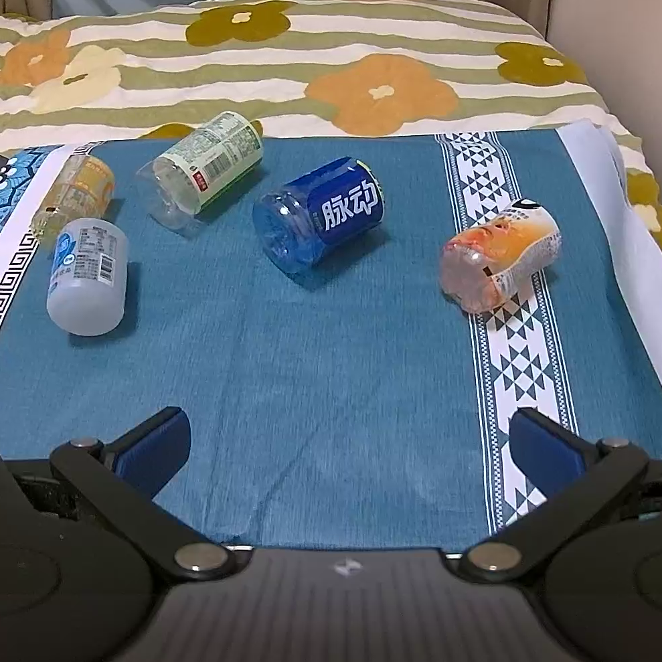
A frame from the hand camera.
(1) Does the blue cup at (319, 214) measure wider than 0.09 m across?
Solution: No.
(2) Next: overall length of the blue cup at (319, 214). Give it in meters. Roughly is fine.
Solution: 0.10
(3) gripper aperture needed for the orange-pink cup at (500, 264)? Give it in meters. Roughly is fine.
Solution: 0.05
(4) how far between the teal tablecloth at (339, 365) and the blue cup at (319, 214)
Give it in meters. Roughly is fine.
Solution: 0.11
